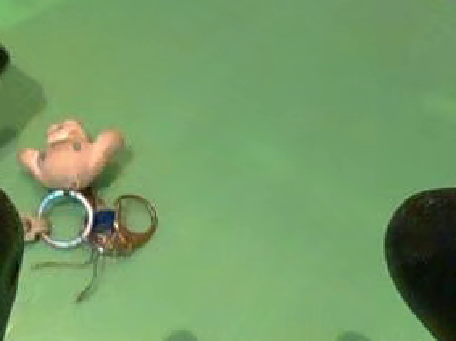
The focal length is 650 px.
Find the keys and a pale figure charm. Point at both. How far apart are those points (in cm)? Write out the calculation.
Keys: at (87, 219), depth: about 31.3 cm
Pale figure charm: at (68, 153), depth: about 31.3 cm
Offset across the image: about 3.3 cm
Depth offset = 31.3 - 31.3 = 0.0 cm
Straight-line distance = sqrt(offset across the image^2 + depth offset^2) = sqrt(3.3^2 + 0.0^2) = 3.3 cm
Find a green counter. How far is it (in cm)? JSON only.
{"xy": [332, 156], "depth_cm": 35.6}
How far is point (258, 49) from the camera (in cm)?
40.8
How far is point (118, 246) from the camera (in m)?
0.31
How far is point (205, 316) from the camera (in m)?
0.29
